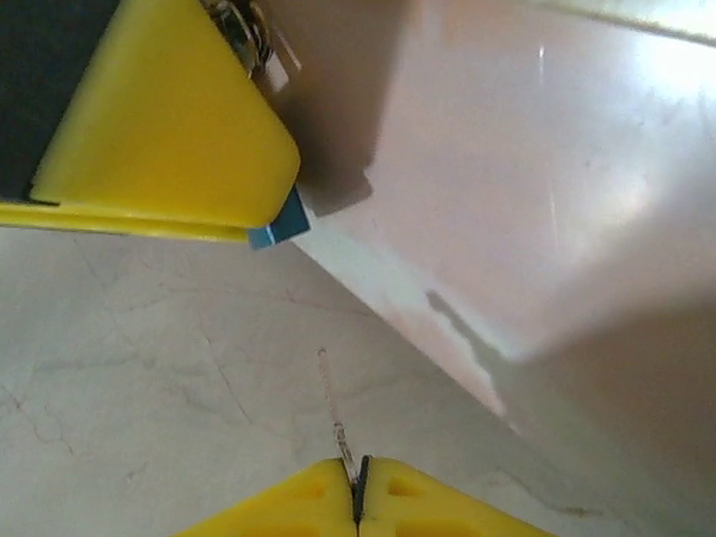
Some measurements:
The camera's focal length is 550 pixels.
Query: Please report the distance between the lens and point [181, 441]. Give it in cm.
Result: roughly 20.7 centimeters
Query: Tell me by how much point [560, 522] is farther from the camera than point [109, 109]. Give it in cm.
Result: roughly 7.7 centimeters
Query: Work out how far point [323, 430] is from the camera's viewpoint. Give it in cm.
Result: roughly 18.7 centimeters
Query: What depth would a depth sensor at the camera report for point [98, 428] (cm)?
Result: roughly 22.7 centimeters
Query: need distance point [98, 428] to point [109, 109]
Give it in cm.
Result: roughly 19.7 centimeters
